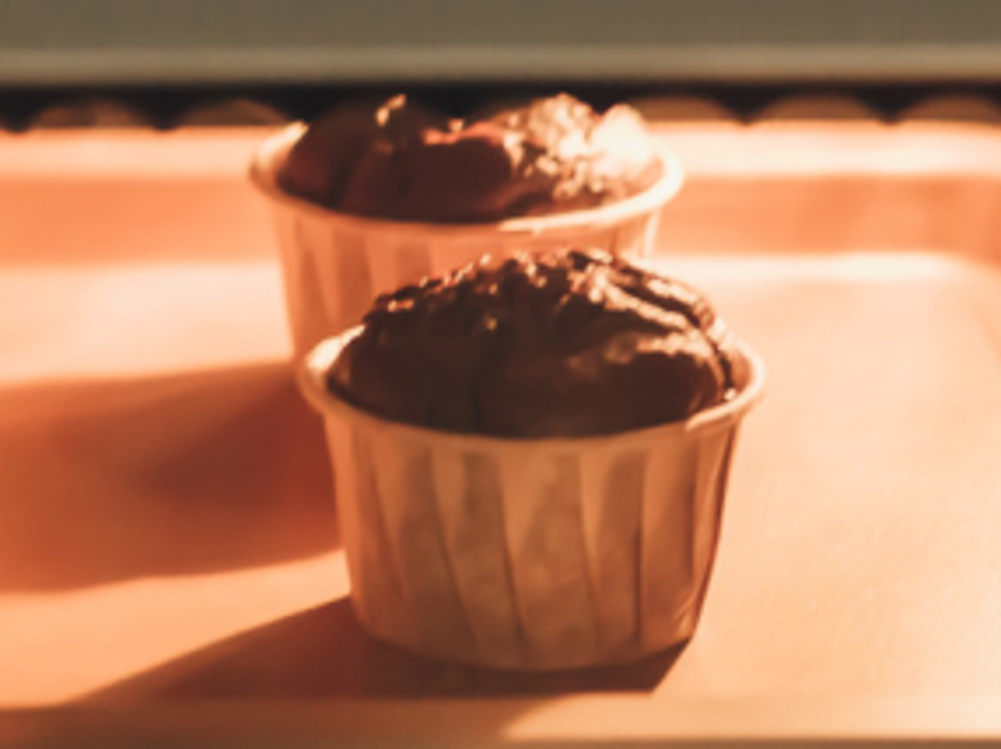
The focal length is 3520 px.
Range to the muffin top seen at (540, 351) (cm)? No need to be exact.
56 cm from the camera.
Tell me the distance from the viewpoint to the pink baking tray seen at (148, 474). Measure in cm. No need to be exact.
That's 55 cm.
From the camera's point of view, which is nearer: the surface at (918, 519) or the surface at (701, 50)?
The surface at (701, 50) sits closer.
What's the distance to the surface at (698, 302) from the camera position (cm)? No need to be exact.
It's 55 cm away.
